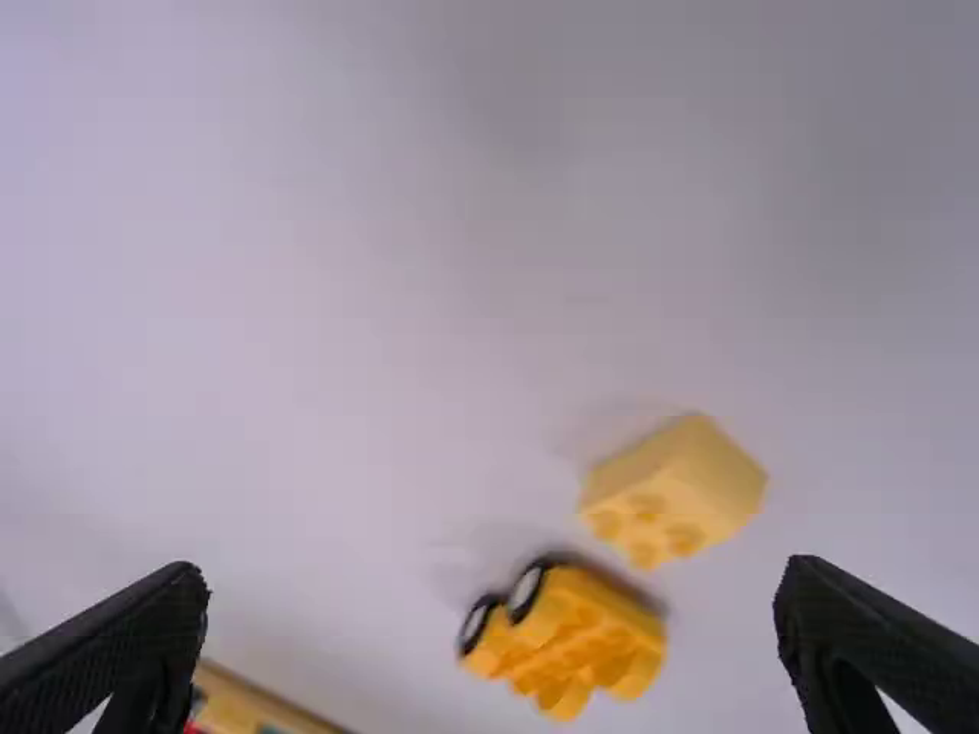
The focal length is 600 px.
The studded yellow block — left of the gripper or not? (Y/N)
N

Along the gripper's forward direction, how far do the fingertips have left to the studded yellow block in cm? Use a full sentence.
The approach-axis offset between the TCP and the studded yellow block is 6.1 centimetres.

